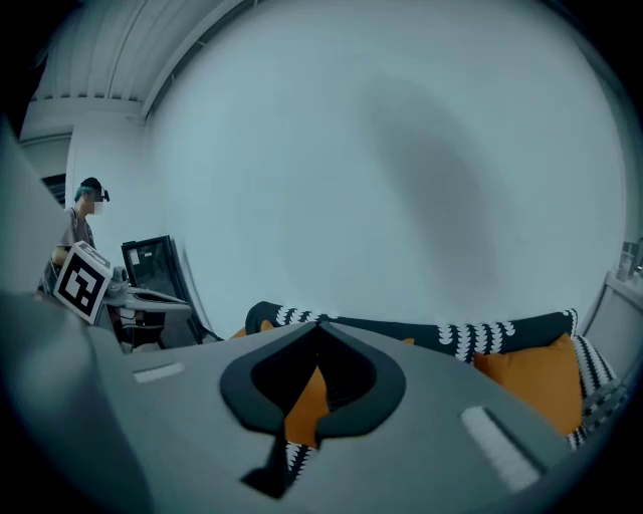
| range to the spot at pixel (443,196) | 318 millimeters |
| the spot at pixel (201,320) to the spot at pixel (374,198) depth separation | 776 millimeters |
| the spot at pixel (317,135) / the spot at pixel (384,189) distance | 266 millimeters |
| the spot at pixel (241,244) range from camera | 640 millimeters |
| Distance (the spot at pixel (374,198), the spot at pixel (443,196)) | 187 millimeters |
| distance the spot at pixel (201,320) to the spot at pixel (241,244) | 1172 millimeters |
| viewer distance to the spot at pixel (384,189) | 375 millimeters |
| depth order the spot at pixel (317,135) vs the spot at pixel (429,191) - farther | the spot at pixel (317,135) |
